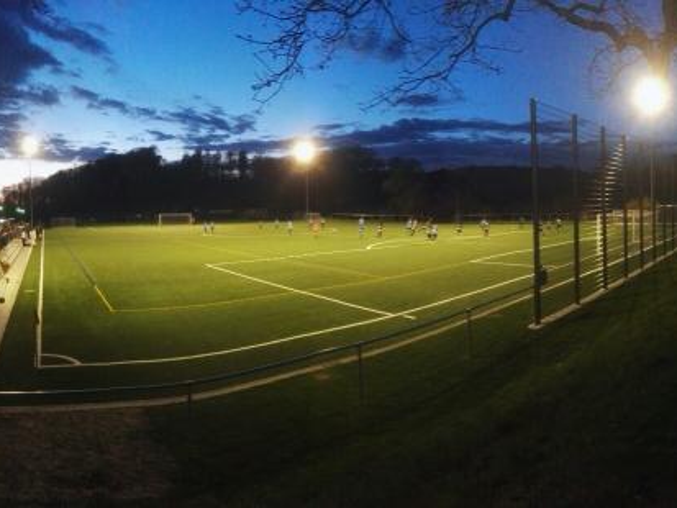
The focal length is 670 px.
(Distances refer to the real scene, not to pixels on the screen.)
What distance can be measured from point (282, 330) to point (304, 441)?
299 inches

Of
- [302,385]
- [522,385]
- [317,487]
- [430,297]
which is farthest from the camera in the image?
[430,297]

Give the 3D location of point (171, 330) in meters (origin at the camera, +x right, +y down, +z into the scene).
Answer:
(-4.09, 1.87, 16.38)

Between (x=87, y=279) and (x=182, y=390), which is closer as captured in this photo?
(x=182, y=390)

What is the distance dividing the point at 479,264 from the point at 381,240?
19223mm

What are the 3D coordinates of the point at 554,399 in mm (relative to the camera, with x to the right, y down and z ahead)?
(2311, 1552, 7235)

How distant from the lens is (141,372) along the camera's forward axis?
40.4 feet

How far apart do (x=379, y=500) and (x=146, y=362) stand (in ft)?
27.1

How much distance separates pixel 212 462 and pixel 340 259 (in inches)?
1007

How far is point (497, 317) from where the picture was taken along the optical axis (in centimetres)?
1565

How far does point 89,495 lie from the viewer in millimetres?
6856

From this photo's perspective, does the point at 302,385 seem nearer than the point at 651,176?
Yes

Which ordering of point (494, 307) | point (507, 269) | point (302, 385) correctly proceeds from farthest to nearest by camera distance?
point (507, 269) > point (494, 307) > point (302, 385)

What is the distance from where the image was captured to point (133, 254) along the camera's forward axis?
1558 inches

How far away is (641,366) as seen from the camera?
7.28m

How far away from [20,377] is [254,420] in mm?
5406

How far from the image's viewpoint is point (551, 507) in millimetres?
4594

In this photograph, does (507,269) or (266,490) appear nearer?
(266,490)

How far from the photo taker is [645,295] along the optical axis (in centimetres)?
1468

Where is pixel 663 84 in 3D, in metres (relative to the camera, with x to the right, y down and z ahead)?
(4.13, -2.16, 8.65)

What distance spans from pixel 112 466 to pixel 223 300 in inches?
515

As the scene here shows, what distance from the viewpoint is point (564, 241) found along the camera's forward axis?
142 feet

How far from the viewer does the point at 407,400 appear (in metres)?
9.96
